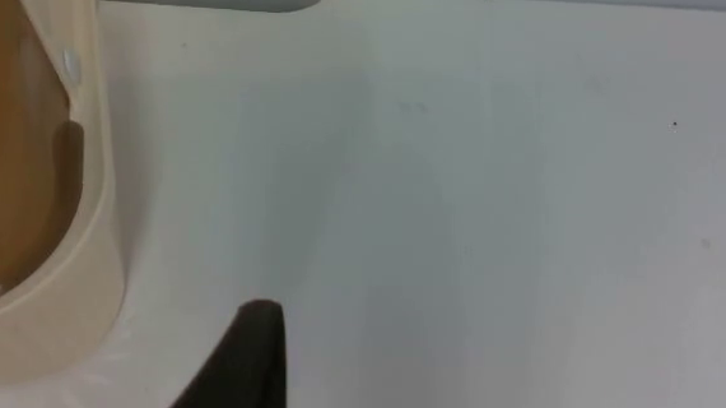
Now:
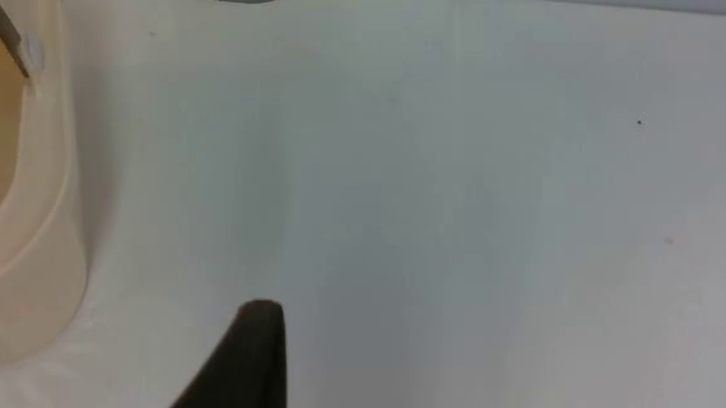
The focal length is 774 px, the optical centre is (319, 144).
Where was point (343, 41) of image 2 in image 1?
[372, 48]
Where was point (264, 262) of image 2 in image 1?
[298, 269]
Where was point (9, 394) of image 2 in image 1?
[51, 403]
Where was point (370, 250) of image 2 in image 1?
[403, 257]
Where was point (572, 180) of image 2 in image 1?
[607, 183]
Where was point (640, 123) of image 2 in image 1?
[675, 123]
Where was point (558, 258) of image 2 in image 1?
[595, 262]
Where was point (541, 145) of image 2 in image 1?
[575, 149]
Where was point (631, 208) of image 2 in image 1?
[668, 210]
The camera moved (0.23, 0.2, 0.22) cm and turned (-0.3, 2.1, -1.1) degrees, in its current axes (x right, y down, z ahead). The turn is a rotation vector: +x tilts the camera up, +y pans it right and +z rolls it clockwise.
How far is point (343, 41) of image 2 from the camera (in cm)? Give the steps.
Same point in image 1: (372, 48)
Lens distortion: small
Corrected for the turn = (372, 48) rotated by (0.3, -2.1, 1.1) degrees = (345, 45)
Shift in y = 45 - 41 = 4 px, too small to triangulate
Estimated depth ~ 59.0 cm
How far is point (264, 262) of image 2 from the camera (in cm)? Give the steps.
Same point in image 1: (298, 269)
Lens distortion: small
Corrected for the turn = (298, 269) rotated by (0.3, -2.1, 1.1) degrees = (267, 264)
Shift in x = 267 - 264 = 3 px, too small to triangulate
Estimated depth ~ 48.6 cm
